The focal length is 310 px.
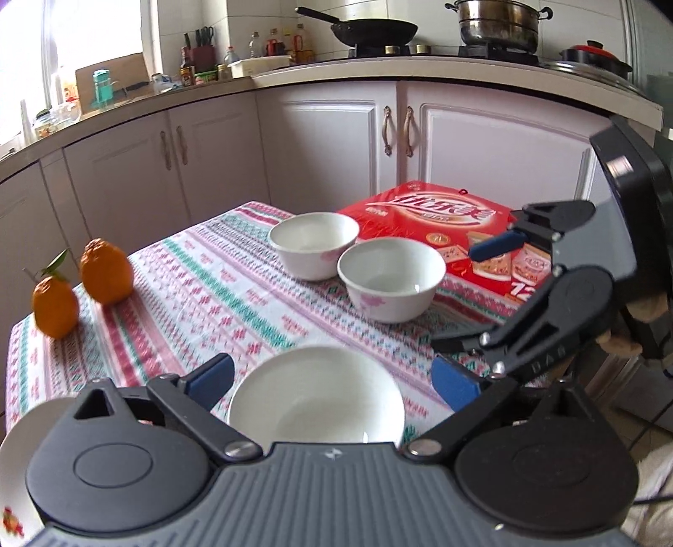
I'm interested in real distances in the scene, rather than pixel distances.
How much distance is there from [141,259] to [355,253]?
1.192ft

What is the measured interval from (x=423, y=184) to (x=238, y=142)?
0.763 meters

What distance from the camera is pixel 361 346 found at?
11.48 inches

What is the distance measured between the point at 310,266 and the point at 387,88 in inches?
24.95

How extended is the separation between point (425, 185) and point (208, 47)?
1.281m

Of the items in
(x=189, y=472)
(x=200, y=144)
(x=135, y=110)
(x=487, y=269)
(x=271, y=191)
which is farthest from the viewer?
(x=271, y=191)

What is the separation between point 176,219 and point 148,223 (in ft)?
0.366

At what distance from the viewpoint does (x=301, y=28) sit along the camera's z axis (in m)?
1.193

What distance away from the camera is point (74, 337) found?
1.005 ft

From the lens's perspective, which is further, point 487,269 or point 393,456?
point 487,269

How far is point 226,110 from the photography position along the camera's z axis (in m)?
0.984

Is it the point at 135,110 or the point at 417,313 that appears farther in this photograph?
the point at 135,110

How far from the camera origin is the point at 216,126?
3.235ft

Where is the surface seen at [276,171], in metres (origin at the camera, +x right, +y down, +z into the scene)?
(-0.232, -0.454, 1.204)

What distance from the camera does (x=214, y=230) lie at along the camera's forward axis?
522 mm

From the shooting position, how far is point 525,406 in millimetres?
79

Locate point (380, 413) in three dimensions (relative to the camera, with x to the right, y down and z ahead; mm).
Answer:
(32, 88, 198)

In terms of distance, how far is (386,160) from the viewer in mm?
836

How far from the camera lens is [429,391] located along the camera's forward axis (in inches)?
9.63

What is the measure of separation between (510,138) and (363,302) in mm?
597

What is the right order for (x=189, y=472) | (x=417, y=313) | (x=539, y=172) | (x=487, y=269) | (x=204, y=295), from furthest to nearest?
1. (x=539, y=172)
2. (x=487, y=269)
3. (x=204, y=295)
4. (x=417, y=313)
5. (x=189, y=472)

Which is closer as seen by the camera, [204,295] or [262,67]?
[204,295]

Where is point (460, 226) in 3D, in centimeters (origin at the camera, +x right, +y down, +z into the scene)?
(22.2, -10.0, 51.1)
